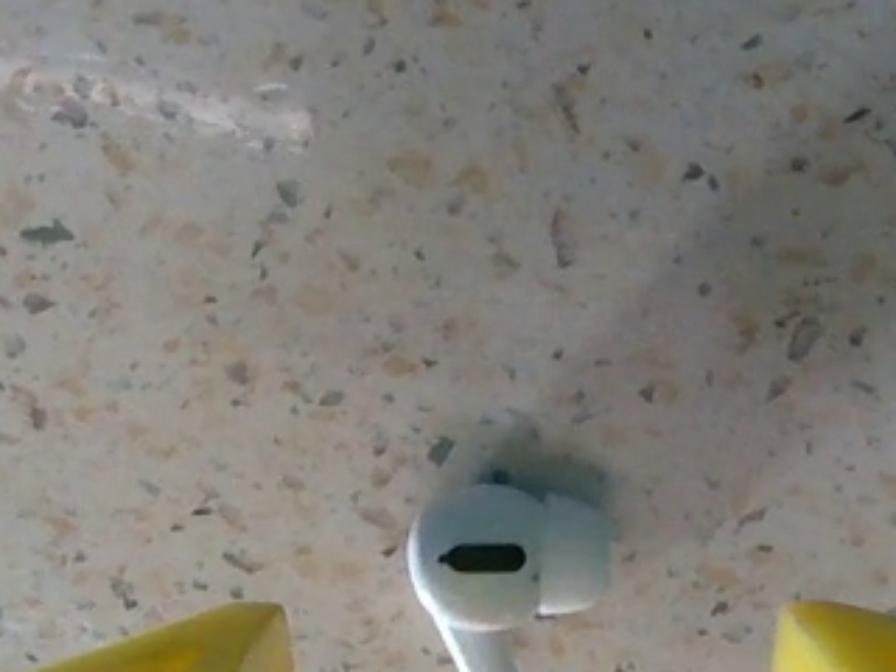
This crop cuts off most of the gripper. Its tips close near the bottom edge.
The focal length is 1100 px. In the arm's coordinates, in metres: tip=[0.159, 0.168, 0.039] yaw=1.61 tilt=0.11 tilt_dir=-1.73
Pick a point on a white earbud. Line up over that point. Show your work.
White earbud: at (505, 575)
Where the gripper would land: (556, 451)
Offset right in the image ≈ -0.004 m
Offset up in the image ≈ -0.009 m
Image right, in the arm's axes = (cos(yaw), sin(yaw)) = (cos(1.61), sin(1.61)) = (-0.039, 0.999)
Image up, in the arm's axes = (-sin(yaw), cos(yaw)) = (-0.999, -0.039)
Move = offset right × image right + offset up × image up = -0.004 × (-0.039, 0.999) + (-0.009) × (-0.999, -0.039) = (0.009, -0.004) m
Goal = tip + move = (0.159, 0.168) + (0.009, -0.004) = (0.168, 0.164) m
Length of the move = √(0.009² + (-0.004)²) = 0.010 m
Lined up already (within 0.02 m)? 0.010 < 0.02, so yes
